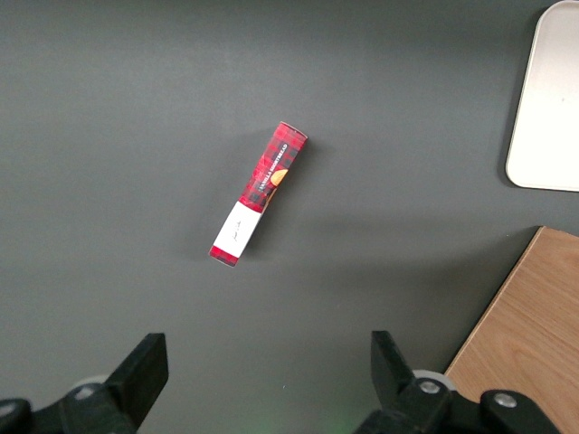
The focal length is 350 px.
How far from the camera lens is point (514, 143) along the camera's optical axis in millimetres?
526

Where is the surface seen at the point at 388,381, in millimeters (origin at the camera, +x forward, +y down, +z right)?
(114, 52, 31)

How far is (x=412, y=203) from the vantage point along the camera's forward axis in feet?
1.82

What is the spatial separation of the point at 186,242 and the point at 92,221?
152mm

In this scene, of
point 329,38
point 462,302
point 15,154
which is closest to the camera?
point 329,38

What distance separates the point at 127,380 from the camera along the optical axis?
0.11 meters

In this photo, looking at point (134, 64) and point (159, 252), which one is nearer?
point (134, 64)

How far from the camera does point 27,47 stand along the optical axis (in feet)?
1.61

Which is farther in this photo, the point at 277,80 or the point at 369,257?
the point at 369,257

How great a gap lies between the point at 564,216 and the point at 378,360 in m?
0.60

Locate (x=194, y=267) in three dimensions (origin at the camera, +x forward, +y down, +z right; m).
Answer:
(0.581, 0.075, -0.161)

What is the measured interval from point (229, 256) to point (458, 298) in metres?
0.40

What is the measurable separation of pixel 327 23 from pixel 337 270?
37.1cm

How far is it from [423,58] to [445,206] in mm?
224

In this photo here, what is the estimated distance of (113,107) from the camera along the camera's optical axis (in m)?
0.51

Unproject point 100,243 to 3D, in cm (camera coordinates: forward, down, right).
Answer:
(56.9, 3.6, -31.1)

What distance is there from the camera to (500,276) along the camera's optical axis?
587mm

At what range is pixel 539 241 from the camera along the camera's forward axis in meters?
0.55

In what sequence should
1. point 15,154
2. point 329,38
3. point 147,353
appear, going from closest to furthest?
point 147,353 → point 329,38 → point 15,154

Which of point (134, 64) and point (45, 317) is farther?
point (45, 317)

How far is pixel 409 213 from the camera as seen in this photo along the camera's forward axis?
1.832 feet

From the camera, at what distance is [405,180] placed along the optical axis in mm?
543

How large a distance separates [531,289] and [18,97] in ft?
2.67
